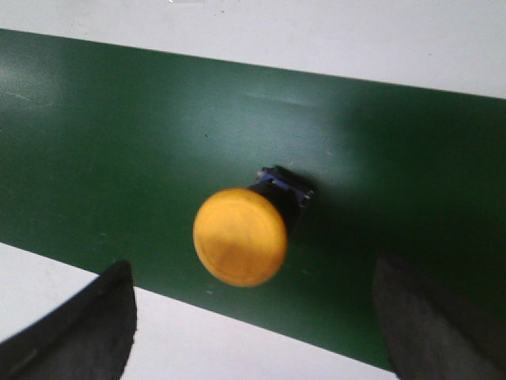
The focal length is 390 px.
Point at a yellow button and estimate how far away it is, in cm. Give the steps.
Location: (239, 229)
Edges: (197, 215), (284, 259)
Size in pixels = √((284 - 197)² + (259 - 215)²) = 97 px
Actual size ≈ 3.7 cm
Distance from the camera = focal length × actual size / size in pixels = 390 × 3.7 / 97 = 14.9 cm
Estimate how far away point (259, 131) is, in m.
0.22
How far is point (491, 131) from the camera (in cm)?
18.4
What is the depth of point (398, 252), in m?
0.20
